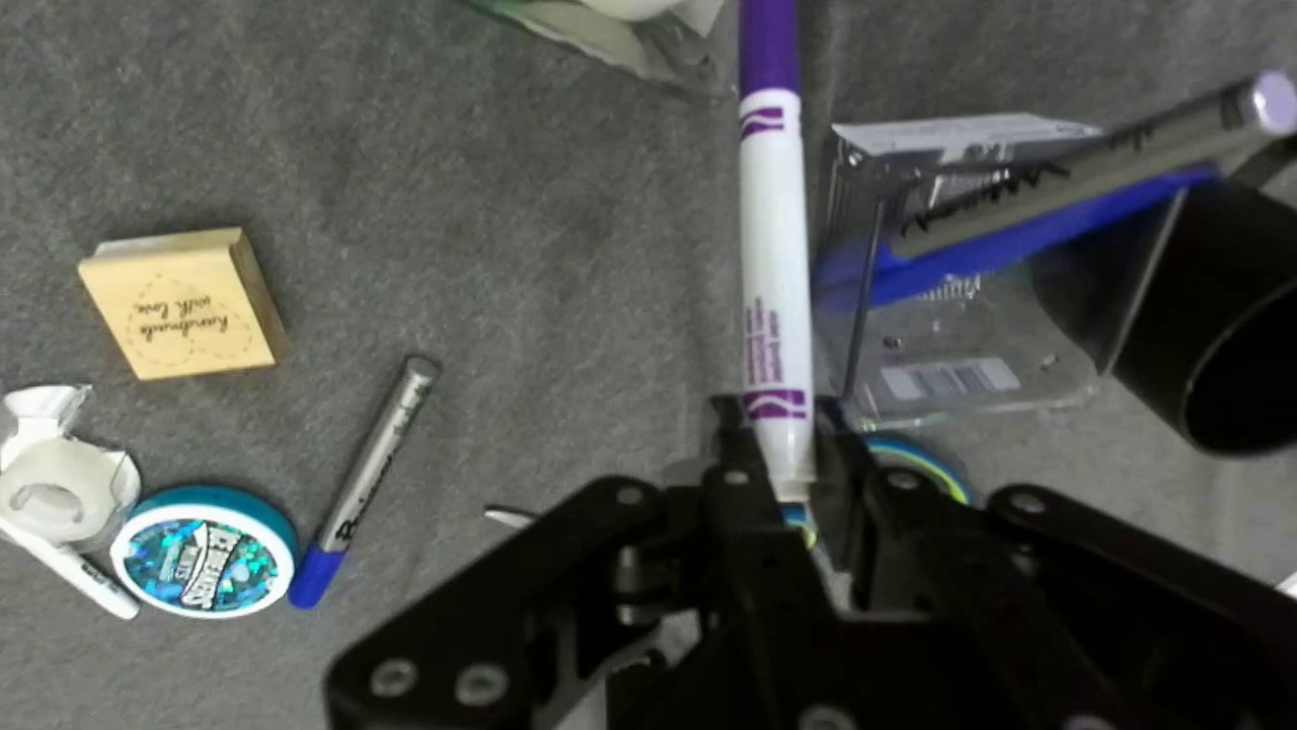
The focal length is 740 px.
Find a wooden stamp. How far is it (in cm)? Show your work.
Position in the image: (188, 304)
Edges: (173, 234), (190, 375)
Size in the image = √((190 - 173)² + (375 - 234)²) = 142 px
Real size ≈ 5.4 cm
Depth = focal length · real size / size in the image = 740 · 5.4 / 142 = 28.1 cm
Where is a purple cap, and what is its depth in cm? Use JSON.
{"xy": [769, 48], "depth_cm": 17.4}
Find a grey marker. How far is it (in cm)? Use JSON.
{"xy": [1075, 178], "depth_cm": 20.1}
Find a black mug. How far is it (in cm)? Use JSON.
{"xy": [1156, 355], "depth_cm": 25.4}
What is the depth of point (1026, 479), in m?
0.41
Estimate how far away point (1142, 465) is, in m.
0.41
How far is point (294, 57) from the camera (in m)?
0.25
